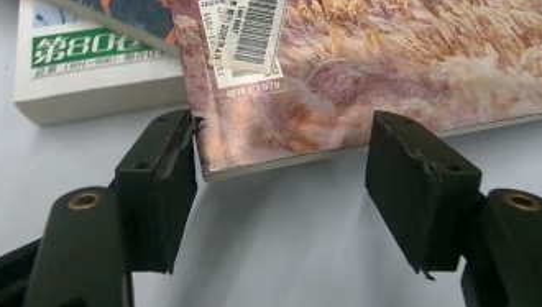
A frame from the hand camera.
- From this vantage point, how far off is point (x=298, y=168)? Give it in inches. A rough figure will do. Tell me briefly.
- Seen from the camera, point (x=298, y=168) lies at a depth of 5 inches.
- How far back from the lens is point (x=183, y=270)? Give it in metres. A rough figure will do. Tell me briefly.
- In camera coordinates, point (x=183, y=270) has a depth of 0.11 metres.
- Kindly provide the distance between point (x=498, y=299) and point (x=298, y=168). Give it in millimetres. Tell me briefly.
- Point (x=498, y=299) and point (x=298, y=168) are 75 millimetres apart.
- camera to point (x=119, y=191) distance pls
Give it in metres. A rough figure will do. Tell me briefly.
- From where the picture was taken, point (x=119, y=191) is about 0.07 metres away.
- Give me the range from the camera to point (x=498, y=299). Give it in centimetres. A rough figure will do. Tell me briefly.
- Point (x=498, y=299) has a depth from the camera of 7 centimetres.
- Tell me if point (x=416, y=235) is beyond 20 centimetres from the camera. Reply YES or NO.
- NO
